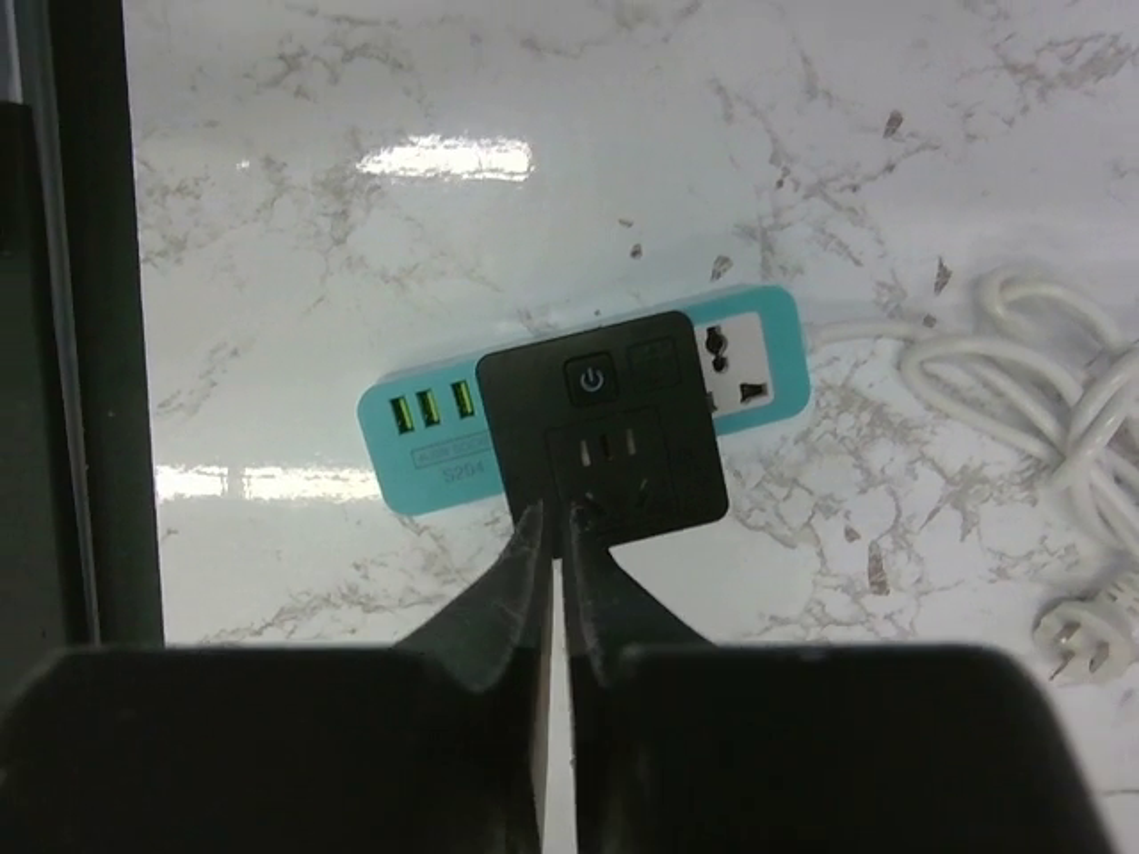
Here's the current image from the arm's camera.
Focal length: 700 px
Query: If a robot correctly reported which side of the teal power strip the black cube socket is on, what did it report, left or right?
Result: right
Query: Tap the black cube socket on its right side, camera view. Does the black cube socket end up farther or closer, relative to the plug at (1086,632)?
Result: farther
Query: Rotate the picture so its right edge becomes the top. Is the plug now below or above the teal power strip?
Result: above
